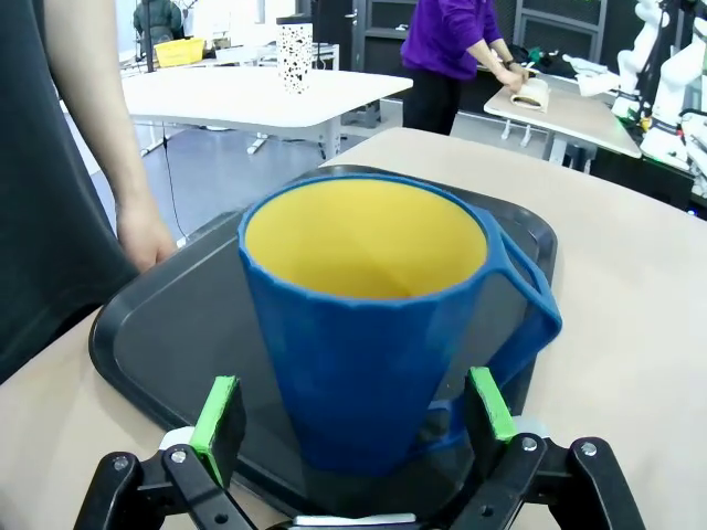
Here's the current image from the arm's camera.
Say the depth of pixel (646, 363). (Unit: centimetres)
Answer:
Approximately 22.6 centimetres
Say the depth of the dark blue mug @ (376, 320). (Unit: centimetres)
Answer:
Approximately 9.8 centimetres
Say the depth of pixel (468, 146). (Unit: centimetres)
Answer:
Approximately 56.3 centimetres
